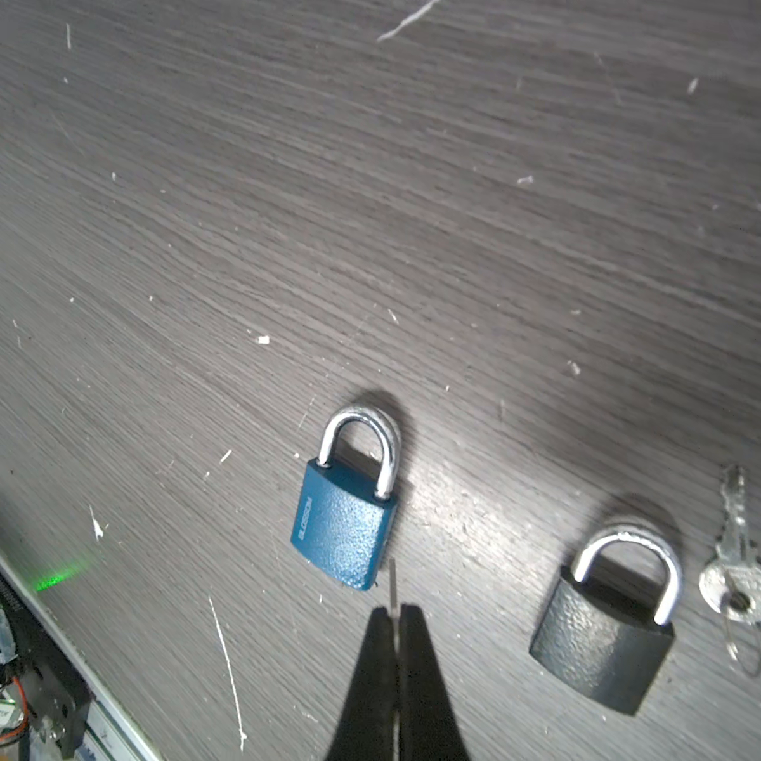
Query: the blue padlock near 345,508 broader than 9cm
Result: nope
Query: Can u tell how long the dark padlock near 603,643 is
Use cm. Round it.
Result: 5
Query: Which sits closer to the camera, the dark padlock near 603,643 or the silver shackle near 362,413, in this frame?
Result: dark padlock
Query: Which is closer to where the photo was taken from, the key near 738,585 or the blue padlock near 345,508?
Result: key
